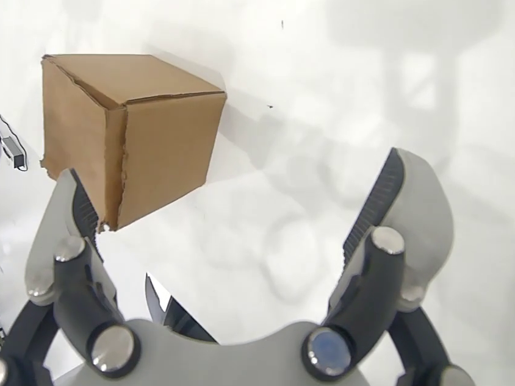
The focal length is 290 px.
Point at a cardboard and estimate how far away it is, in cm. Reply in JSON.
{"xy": [136, 124], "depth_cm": 13.9}
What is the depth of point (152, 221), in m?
0.28
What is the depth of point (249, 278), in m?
0.23
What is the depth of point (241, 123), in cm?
19.3
